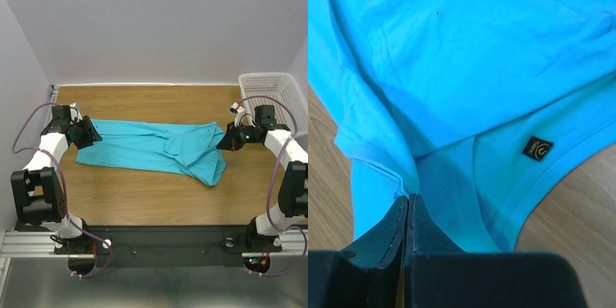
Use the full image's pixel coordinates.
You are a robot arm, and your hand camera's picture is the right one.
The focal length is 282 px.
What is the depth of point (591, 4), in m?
0.188
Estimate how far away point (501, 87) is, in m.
0.219
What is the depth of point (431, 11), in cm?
24.8
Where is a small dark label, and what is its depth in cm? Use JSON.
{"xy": [537, 146], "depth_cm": 20.8}
